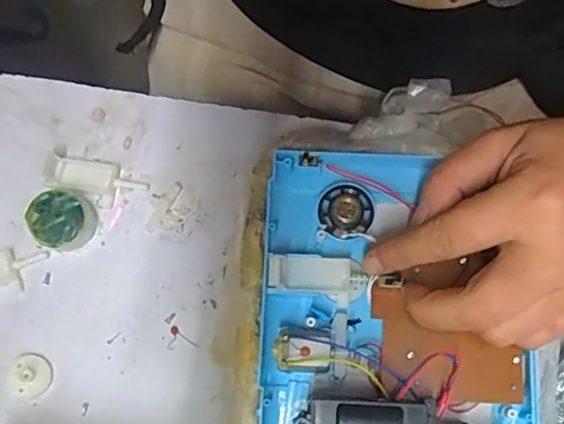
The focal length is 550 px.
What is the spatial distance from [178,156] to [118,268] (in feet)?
0.24

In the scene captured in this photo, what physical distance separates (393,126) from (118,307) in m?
0.18

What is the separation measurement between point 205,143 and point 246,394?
152mm

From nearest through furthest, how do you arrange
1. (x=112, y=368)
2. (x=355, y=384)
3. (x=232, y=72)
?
(x=355, y=384) → (x=112, y=368) → (x=232, y=72)

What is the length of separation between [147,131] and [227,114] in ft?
0.16

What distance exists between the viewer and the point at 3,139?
340mm

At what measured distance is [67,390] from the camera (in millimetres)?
297

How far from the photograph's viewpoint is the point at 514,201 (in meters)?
0.22

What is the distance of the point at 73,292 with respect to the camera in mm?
312

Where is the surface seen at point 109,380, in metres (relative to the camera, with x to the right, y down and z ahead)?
(-0.095, 0.094, 0.297)

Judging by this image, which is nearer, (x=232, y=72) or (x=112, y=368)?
(x=112, y=368)

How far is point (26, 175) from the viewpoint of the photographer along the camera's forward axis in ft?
1.09

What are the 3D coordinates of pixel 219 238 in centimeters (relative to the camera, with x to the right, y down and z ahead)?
(-3.6, 1.6, 31.7)

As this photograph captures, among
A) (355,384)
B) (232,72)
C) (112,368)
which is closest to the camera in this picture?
(355,384)

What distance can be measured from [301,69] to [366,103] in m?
0.05

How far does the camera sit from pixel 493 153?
0.826ft

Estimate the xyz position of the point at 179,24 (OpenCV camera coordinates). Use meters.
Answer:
(-0.075, -0.137, 0.428)

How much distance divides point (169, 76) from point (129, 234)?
0.561 feet

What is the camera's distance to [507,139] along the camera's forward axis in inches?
9.89

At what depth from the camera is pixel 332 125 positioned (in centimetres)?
33.4

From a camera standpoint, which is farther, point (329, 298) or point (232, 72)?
point (232, 72)

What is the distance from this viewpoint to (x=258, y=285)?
268mm

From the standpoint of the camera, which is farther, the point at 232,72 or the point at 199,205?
the point at 232,72
